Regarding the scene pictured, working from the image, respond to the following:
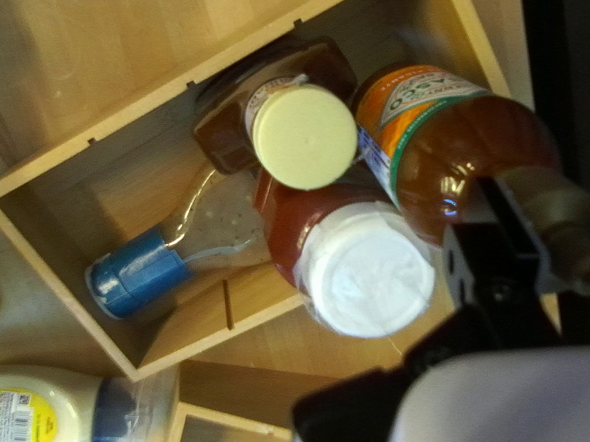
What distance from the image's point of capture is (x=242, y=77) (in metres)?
0.301

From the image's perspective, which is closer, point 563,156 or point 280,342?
point 280,342

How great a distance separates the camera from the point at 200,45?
1.271 ft

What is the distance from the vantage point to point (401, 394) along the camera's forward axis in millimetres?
96

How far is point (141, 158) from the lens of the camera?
39.6 centimetres

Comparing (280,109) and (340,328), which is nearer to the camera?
(280,109)

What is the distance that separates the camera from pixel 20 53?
0.373 metres

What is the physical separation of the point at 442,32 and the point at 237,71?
0.111 meters

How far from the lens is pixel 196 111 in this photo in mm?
358

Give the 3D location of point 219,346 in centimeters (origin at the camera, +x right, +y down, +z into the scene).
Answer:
(-5.6, 9.5, 45.9)

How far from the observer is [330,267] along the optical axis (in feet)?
0.727

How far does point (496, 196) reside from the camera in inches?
5.39

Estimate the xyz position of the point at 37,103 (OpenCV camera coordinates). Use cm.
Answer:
(-16.1, -7.4, 38.3)

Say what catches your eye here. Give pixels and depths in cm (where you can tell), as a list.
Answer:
- flat-sided brown bottle [305,138]: 20.0 cm
- clear bottle [141,271]
- filled wooden box [143,112]
- sauce bottle [471,146]: 18.3 cm

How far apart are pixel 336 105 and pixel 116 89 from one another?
9.13 inches

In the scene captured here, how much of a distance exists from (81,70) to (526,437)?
1.219 feet

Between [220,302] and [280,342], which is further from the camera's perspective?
[280,342]

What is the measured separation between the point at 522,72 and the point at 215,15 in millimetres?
222
